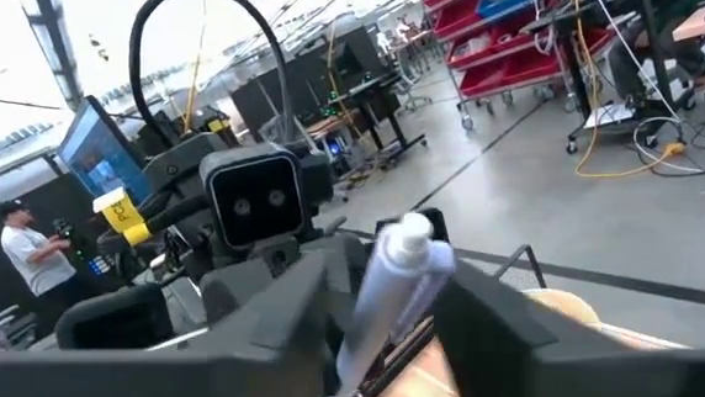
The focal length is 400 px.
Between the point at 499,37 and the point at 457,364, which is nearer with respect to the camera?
the point at 457,364

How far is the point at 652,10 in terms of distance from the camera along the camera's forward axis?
2.461m

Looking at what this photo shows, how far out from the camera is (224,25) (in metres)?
5.058

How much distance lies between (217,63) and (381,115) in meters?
2.244

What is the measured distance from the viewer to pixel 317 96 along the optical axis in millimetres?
4936

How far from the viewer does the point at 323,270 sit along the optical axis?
91 millimetres

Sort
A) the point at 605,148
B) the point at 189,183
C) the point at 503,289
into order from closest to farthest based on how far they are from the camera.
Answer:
the point at 503,289
the point at 189,183
the point at 605,148

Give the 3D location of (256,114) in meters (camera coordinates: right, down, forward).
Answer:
(-1.208, -1.065, 5.019)

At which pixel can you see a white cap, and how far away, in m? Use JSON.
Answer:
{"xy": [409, 238], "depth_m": 0.071}

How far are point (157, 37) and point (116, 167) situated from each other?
4493 mm

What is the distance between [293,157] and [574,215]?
102.26 inches

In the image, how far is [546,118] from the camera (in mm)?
3992

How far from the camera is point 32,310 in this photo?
3849 millimetres

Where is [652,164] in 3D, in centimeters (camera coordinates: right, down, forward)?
(185.4, -21.0, 249.7)

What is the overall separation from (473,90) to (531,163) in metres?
1.118

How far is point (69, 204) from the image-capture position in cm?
402.2

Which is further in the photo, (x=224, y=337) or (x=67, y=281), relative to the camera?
(x=67, y=281)

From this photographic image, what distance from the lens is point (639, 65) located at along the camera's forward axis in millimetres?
2545
